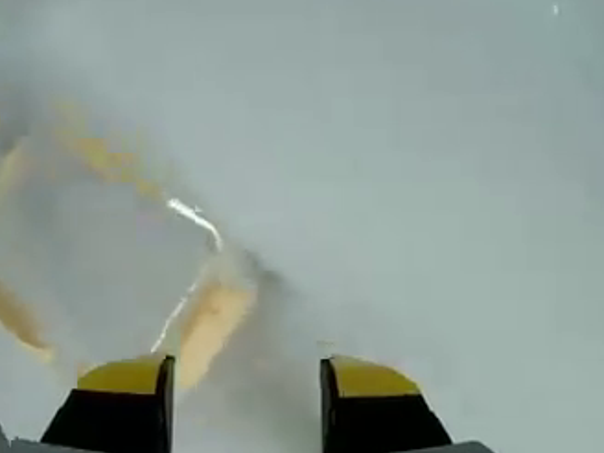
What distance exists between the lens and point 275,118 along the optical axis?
10.35 inches

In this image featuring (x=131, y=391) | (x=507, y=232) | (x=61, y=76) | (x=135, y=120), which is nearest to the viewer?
(x=131, y=391)

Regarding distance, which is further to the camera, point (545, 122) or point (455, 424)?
point (545, 122)

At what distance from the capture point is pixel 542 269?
8.21 inches

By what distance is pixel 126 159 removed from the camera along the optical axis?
0.272m

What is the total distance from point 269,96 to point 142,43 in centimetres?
14.7

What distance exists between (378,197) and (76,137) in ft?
0.823

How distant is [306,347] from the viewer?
0.717ft

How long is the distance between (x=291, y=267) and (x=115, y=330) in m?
0.127

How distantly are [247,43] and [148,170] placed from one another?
0.130m

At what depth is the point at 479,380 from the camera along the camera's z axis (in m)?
0.197

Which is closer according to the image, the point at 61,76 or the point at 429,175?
the point at 429,175

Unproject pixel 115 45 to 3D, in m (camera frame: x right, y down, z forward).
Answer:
(-0.175, -0.174, 0.313)

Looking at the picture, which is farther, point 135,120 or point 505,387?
point 135,120

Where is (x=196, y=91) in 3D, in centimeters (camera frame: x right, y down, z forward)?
(-8.0, -10.5, 28.1)

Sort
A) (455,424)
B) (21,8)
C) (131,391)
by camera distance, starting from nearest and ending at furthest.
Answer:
(131,391) < (455,424) < (21,8)

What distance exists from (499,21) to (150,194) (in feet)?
1.027

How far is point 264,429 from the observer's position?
20.7 cm

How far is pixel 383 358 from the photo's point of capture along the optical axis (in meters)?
0.211

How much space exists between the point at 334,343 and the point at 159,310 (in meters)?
0.112

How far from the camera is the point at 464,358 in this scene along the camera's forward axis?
0.203 metres

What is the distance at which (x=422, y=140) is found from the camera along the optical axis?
0.800 feet

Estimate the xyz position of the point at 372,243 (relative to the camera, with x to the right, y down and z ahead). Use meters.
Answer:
(0.042, 0.011, 0.230)
